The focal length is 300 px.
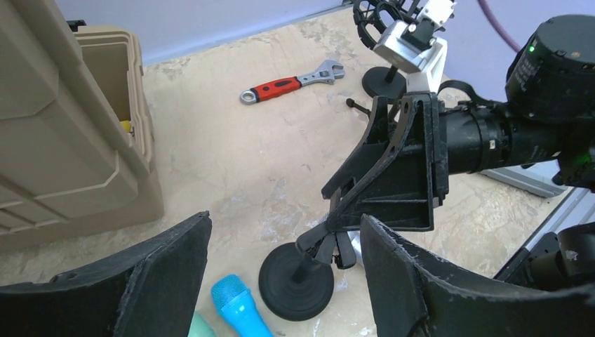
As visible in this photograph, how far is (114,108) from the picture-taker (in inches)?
18.97

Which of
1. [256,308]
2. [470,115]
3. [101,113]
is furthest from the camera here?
[256,308]

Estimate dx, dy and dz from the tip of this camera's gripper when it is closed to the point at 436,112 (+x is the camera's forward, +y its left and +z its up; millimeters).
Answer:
(57, -100, 64)

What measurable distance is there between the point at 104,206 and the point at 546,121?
353mm

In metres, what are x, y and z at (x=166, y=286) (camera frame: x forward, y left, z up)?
(0.095, 0.043, -0.037)

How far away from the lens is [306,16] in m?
0.807

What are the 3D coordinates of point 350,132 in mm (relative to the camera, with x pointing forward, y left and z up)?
(608, -97, 78)

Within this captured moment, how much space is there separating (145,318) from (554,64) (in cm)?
25.7

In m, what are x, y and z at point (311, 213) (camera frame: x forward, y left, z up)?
(0.502, -0.015, -0.071)

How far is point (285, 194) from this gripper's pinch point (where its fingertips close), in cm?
36.5

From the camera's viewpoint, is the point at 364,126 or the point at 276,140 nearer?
the point at 276,140

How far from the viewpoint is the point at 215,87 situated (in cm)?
61.2

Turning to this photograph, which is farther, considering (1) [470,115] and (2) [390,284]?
(1) [470,115]

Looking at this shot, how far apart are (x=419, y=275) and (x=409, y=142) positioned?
153 mm

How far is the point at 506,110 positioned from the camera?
0.785 ft

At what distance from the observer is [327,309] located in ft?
1.405

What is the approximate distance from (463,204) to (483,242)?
0.243 ft

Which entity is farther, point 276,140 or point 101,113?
point 276,140

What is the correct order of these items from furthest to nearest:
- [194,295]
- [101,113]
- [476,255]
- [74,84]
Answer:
[476,255], [101,113], [74,84], [194,295]

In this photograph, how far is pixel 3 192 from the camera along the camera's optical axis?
0.186 m

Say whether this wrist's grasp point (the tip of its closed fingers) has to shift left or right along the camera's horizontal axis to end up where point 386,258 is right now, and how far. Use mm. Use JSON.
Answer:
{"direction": "right", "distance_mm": 38}

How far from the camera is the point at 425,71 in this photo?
23.9cm

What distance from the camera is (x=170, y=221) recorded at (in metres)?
0.457

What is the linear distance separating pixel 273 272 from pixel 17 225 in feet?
0.942

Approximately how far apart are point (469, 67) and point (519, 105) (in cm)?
59.5

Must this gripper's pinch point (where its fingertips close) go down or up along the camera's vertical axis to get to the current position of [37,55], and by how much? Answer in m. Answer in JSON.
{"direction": "up", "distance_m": 0.075}

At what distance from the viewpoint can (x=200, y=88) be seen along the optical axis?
0.605 m
